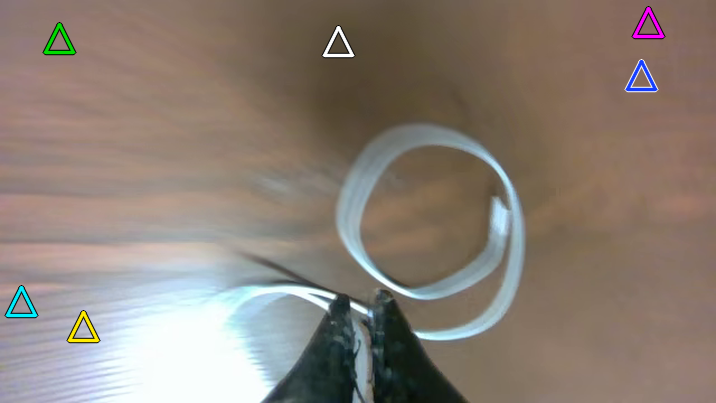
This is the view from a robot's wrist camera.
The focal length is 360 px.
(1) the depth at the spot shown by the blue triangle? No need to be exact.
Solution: Looks like 249 mm.
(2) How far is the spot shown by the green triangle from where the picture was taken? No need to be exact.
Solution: Somewhere near 168 mm.
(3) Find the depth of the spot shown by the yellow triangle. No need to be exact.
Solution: Looks like 183 mm.
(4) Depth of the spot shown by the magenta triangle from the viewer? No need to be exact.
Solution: Maybe 246 mm.
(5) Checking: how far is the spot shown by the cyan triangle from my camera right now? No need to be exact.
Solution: Depth: 176 mm.
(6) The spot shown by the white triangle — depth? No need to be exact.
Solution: That's 198 mm.
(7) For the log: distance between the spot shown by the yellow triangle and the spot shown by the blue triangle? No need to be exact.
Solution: Around 374 mm.
